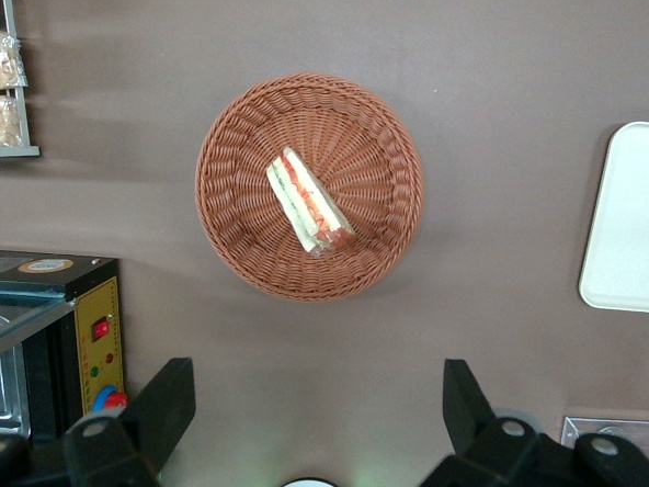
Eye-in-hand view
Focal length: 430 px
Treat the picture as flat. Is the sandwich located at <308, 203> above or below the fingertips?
above
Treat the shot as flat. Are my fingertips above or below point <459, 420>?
above
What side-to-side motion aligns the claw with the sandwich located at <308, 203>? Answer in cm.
left 3.9
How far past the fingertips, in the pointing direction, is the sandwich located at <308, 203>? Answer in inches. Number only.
13.8
